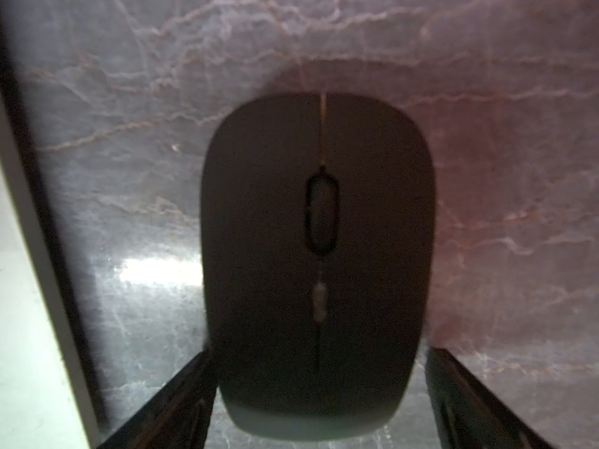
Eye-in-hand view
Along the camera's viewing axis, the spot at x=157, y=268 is 87 mm out.
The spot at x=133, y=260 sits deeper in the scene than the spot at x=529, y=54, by 25 mm.
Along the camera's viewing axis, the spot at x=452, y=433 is 82 mm out.
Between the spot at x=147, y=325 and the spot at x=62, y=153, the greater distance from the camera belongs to the spot at x=147, y=325.
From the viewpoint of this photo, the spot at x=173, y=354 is 99 mm away.
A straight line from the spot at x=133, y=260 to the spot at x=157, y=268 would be 7 mm long.
